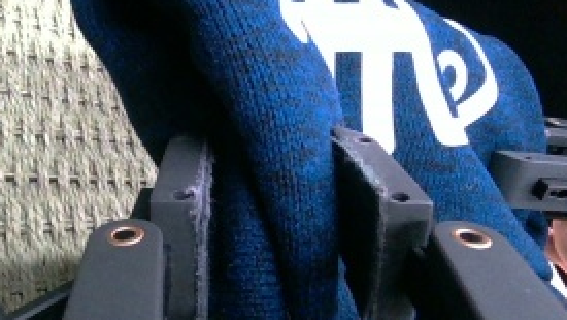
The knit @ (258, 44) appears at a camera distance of 3.4 in.
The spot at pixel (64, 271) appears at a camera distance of 7.9 in.
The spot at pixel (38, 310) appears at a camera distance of 2.5 in.
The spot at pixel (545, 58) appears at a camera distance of 61.5 in.
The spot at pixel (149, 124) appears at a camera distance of 4.2 in.
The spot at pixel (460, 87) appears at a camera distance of 7.8 in.
